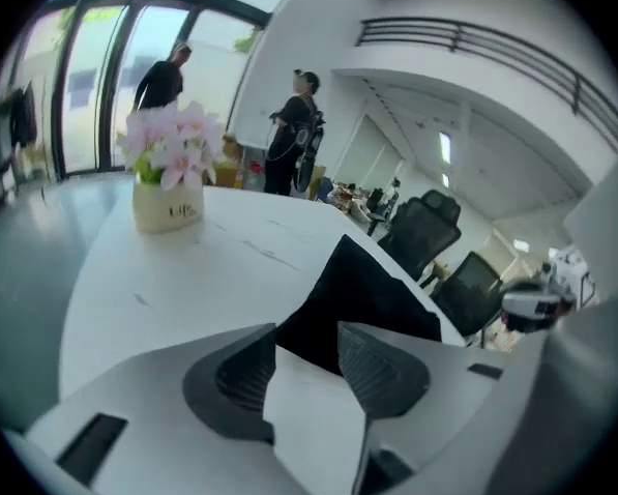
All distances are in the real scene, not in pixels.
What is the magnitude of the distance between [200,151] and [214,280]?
16.3cm

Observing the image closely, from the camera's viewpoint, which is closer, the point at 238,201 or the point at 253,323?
the point at 253,323

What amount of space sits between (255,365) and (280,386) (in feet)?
0.243

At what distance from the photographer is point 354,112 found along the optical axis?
8.123ft

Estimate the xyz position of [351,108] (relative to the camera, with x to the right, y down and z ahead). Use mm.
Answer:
(824, -2698, 2371)

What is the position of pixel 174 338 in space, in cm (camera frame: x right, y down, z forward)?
(-13.0, 8.8, 11.1)

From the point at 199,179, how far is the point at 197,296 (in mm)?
134

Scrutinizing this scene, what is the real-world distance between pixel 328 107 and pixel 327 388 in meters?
3.292

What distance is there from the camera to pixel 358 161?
359.5 centimetres

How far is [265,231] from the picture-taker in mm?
315

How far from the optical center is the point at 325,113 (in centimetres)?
221.9

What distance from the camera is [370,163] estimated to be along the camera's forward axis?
3.910 metres

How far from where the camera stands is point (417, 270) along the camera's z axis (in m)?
1.101

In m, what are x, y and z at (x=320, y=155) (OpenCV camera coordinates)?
(0.225, -1.804, 2.811)

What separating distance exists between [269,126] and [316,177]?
4.411 ft

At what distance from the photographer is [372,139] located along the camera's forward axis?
3294 millimetres

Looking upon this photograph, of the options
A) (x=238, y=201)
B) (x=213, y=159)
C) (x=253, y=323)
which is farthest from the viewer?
(x=238, y=201)

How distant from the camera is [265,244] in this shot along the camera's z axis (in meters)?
0.283

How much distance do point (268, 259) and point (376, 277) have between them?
0.572 ft

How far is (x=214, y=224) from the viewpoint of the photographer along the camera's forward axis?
0.265 metres

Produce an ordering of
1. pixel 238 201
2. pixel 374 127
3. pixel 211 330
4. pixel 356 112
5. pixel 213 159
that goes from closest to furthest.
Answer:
pixel 211 330, pixel 213 159, pixel 238 201, pixel 356 112, pixel 374 127

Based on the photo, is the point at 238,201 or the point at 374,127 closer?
the point at 238,201

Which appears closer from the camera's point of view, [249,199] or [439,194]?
[249,199]
